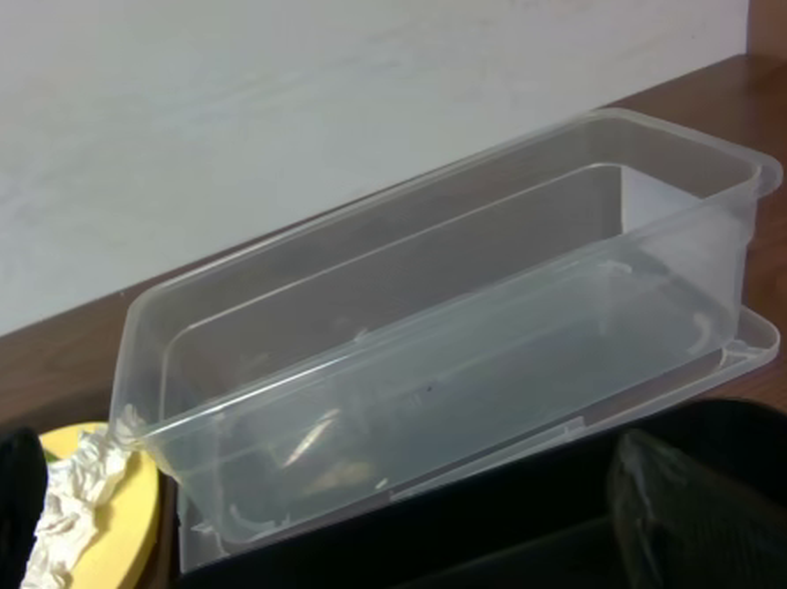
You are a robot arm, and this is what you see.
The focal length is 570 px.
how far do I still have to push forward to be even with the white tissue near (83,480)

Looks like 18.8 cm.

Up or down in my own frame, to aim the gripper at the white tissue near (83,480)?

You'd move down.

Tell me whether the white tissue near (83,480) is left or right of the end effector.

Easy: left.

